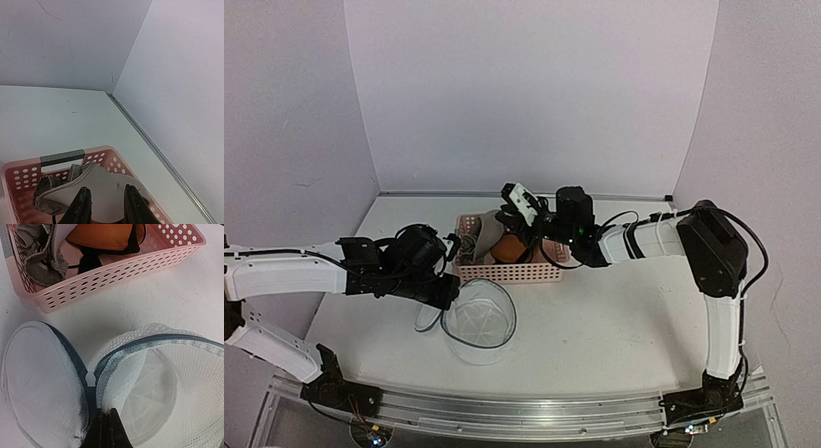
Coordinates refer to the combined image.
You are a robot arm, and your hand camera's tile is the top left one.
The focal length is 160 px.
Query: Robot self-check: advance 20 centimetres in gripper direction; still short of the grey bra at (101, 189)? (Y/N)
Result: N
